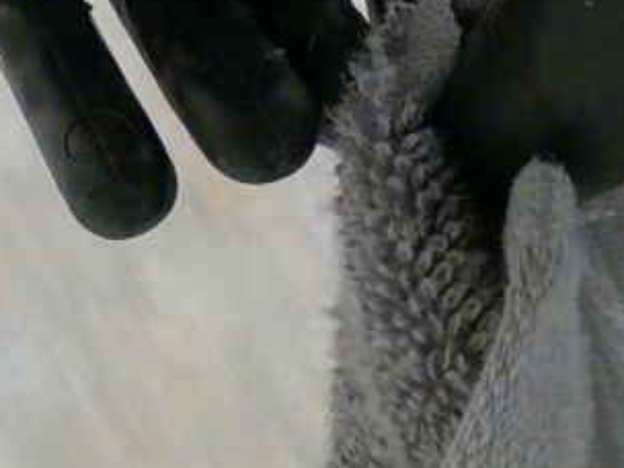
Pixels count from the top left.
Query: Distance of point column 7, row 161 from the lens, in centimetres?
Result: ~50.4 cm.
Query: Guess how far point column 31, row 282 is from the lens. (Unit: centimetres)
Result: ~49.8 cm.
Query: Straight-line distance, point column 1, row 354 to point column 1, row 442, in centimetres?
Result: ~5.2 cm.
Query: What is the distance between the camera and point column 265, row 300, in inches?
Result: ~20.1 in.
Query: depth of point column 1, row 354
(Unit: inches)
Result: ~19.4 in.
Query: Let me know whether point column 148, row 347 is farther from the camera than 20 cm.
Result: Yes.
